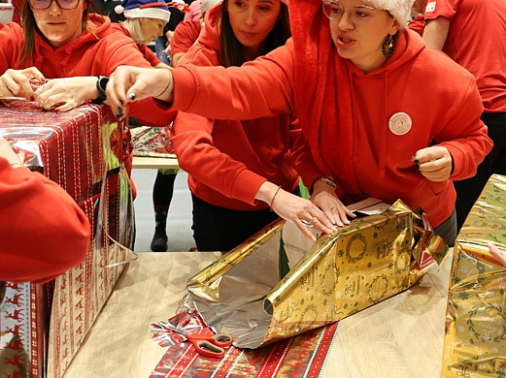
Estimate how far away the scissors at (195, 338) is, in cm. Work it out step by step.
Edges: (154, 324), (227, 351)
Real size parallel to the image plane ≈ 17.6 cm
Apparent size = √((227 - 154)² + (351 - 324)²) = 78 px
Focal length ≈ 690 px
Depth = focal length × real size / apparent size = 690 × 17.6 / 78 = 155.7 cm
